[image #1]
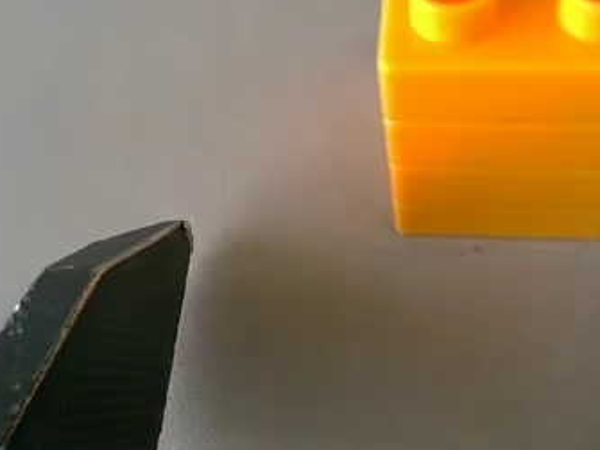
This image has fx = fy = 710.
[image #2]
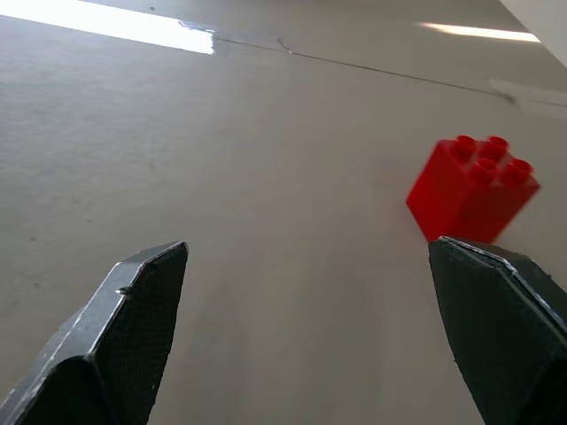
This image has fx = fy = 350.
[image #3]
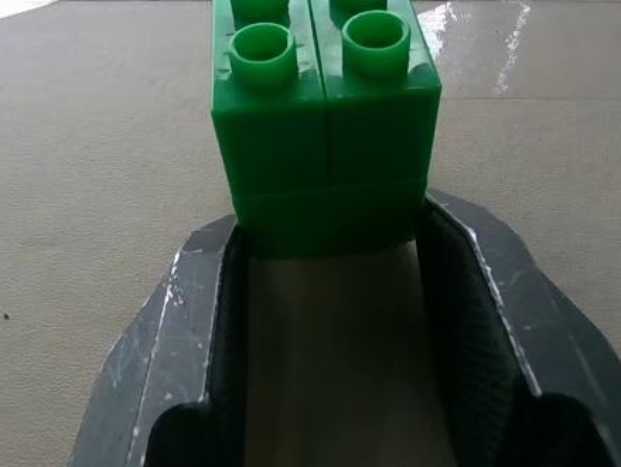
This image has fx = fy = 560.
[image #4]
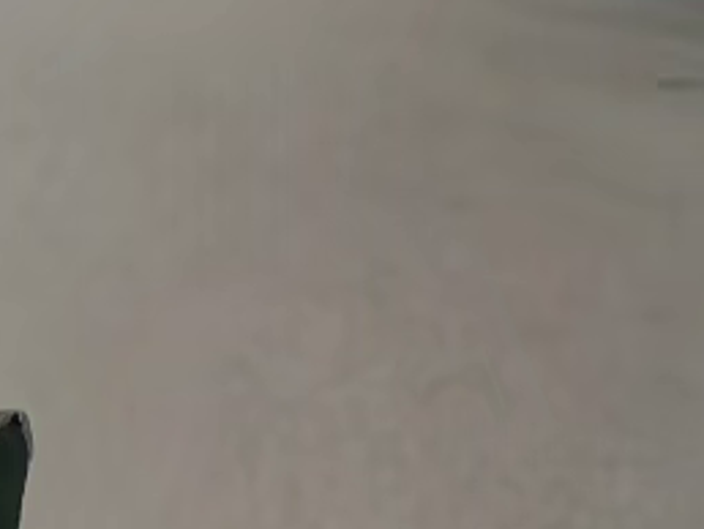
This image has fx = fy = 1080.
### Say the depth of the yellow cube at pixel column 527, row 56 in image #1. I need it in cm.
Approximately 7.2cm.

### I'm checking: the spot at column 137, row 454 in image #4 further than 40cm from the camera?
No.

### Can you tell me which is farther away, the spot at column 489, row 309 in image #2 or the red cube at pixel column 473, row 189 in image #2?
The red cube at pixel column 473, row 189 in image #2 is more distant.

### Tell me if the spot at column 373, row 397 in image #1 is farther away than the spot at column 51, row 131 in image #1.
No.

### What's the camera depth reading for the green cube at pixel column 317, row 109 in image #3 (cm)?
The green cube at pixel column 317, row 109 in image #3 sits about 8.1cm away.

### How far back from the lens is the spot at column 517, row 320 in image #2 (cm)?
6.4cm, roughly.

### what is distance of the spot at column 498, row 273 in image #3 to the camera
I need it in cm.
Somewhere near 8.0cm.

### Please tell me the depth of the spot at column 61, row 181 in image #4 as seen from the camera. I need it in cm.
I'd estimate 27.2cm.

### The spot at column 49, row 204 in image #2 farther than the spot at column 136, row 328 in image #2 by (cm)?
By about 7.5cm.

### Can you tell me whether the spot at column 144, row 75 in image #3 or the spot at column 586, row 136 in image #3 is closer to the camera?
The nearer one is the spot at column 586, row 136 in image #3.

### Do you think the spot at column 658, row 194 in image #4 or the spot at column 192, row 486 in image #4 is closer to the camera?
The spot at column 192, row 486 in image #4, I think.

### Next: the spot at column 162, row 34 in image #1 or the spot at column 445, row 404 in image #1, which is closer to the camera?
The spot at column 445, row 404 in image #1 is closer.

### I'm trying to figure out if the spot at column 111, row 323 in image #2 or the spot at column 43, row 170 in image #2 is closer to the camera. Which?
The spot at column 111, row 323 in image #2 is closest.

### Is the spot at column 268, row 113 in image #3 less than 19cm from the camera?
Yes.

